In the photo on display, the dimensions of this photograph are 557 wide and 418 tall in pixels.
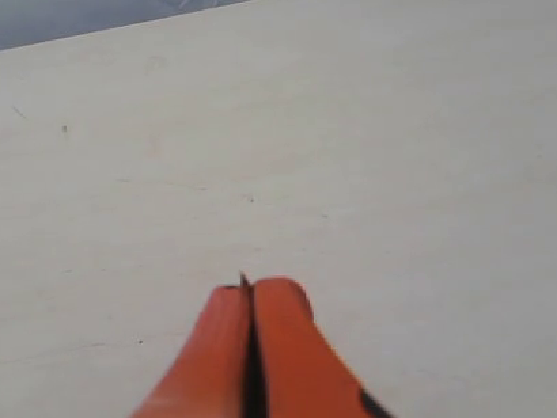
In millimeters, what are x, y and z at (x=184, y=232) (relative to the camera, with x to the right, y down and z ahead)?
(-57, 14, 401)

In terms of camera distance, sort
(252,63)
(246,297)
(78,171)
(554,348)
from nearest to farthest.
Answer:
(246,297), (554,348), (78,171), (252,63)

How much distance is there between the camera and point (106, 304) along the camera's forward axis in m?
0.36

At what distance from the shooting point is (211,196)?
42.5 cm

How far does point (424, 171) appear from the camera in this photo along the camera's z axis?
0.42 meters

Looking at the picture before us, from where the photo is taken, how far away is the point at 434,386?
11.94 inches

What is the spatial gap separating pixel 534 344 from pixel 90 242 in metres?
0.25

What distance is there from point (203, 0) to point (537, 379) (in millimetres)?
542

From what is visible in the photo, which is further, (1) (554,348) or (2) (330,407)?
(1) (554,348)

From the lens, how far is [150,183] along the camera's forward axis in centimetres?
44.3

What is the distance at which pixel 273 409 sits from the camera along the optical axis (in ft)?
0.26

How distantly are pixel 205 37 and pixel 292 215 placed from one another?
273 millimetres

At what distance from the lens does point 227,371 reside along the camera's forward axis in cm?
8.8

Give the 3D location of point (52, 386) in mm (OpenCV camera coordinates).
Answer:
(-109, 85, 326)

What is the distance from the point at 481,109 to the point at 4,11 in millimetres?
495

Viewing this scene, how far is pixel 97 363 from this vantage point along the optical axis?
1.096 feet

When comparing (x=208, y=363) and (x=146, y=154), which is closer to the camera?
(x=208, y=363)

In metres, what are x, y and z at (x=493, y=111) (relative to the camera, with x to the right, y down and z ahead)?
(0.145, -0.066, 0.458)

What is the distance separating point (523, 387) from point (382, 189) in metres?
0.15

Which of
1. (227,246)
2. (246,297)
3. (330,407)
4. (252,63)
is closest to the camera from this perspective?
(330,407)

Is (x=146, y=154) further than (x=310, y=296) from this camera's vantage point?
Yes

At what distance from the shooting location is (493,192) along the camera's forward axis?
0.40 m

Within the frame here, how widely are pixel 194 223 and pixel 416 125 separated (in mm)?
166
